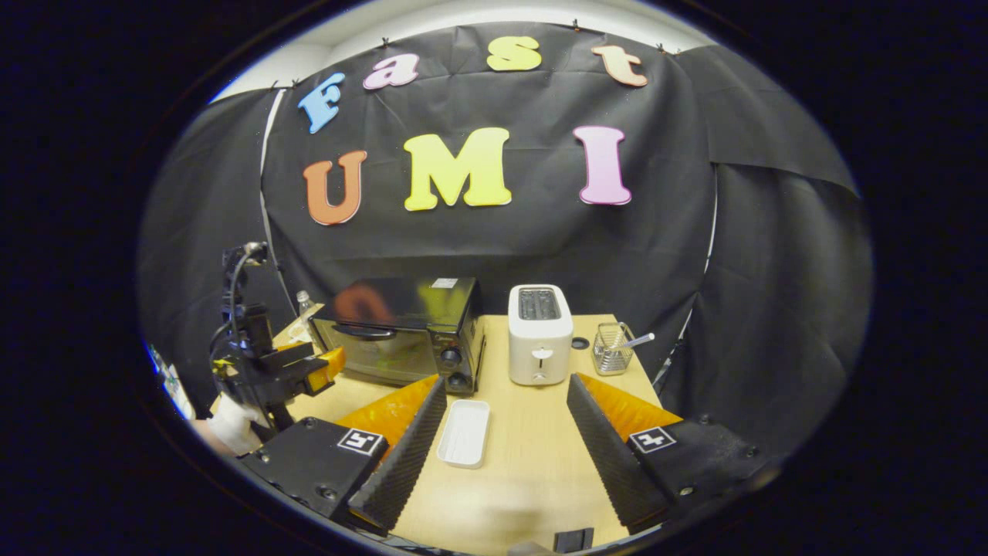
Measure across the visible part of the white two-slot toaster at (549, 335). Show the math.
True size ≈ 11.5 cm
Edge pixels: (509, 335), (572, 335)
Size in the image = 572 − 509 = 63 px
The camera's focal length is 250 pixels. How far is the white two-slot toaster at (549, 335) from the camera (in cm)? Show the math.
Distance = focal length × true size / size in the image = 250 × 11.5 / 63 = 45.6 cm
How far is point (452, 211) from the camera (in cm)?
77.3
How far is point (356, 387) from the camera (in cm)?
46.9
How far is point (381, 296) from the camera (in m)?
0.496
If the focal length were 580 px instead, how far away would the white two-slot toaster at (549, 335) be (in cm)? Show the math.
Distance = focal length × true size / size in the image = 580 × 11.5 / 63 = 105.9 cm
